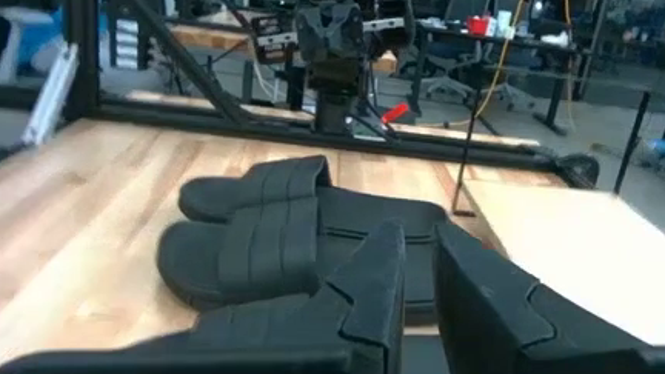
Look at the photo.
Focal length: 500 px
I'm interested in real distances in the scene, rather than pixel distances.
From the spot at (385,128) to the spot at (598,202) it is fourteen inches.
Seen from the camera, of the spot at (516,99) and the spot at (54,307) the further one is the spot at (516,99).
Along the camera's viewing axis, the spot at (598,202) is twenty-two inches out.
The camera sees the spot at (354,207) at a depth of twenty inches.
In the comparison between the spot at (514,90) and the spot at (385,128), the closer to the camera is the spot at (385,128).
